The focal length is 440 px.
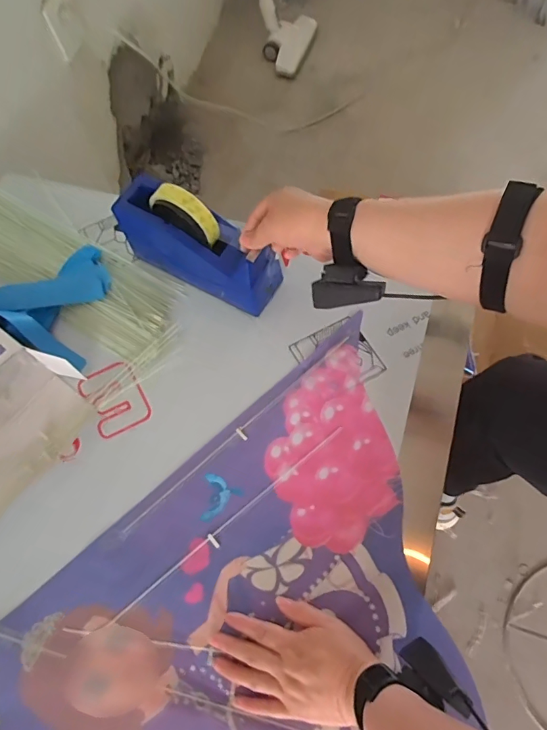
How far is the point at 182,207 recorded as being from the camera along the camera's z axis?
20.92 inches

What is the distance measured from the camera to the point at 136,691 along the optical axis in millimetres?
429

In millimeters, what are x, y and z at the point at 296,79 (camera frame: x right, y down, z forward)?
(74, -820, 1379)

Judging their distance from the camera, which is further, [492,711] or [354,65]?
[354,65]

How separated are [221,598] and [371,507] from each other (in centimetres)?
19.3

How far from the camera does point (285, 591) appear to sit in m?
0.456

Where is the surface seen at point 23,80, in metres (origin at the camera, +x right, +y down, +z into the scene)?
(-0.627, -0.709, 1.247)

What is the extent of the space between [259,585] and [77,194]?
2.021 feet

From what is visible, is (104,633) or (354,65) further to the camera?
(354,65)

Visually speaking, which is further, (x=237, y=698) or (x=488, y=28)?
(x=488, y=28)

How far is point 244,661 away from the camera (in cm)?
41.7

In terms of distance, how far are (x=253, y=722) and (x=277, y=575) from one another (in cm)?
13.7

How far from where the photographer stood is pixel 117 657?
444 mm

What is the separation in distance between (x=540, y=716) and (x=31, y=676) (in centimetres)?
83.5

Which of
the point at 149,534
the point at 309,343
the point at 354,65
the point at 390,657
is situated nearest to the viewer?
the point at 390,657

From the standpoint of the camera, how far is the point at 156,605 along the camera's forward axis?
46.3cm

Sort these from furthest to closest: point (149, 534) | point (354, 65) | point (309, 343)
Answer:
point (354, 65)
point (309, 343)
point (149, 534)

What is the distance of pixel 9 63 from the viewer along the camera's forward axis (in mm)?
1211

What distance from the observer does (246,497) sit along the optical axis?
50.0 centimetres

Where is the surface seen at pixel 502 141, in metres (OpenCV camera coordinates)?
(0.674, -0.642, 1.318)

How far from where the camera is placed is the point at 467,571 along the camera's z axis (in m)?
0.829

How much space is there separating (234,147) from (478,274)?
42.09 inches

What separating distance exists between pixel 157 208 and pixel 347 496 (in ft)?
1.338
